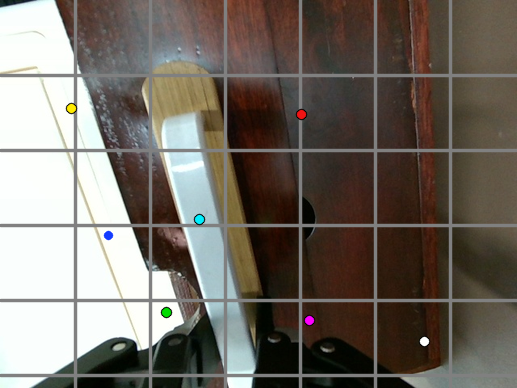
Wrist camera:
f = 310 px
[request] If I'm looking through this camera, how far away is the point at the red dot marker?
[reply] Approximately 21.1 cm.
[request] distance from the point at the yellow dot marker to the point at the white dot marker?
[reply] Approximately 33.2 cm.
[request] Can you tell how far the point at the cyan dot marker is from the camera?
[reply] Approximately 10.8 cm.
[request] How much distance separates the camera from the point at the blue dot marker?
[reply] Approximately 23.1 cm.
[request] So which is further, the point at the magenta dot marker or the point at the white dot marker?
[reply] The point at the white dot marker.
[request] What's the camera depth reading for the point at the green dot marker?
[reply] Approximately 25.2 cm.
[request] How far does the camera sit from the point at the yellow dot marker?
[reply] Approximately 20.4 cm.
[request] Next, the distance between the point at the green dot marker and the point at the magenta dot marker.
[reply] Approximately 13.7 cm.
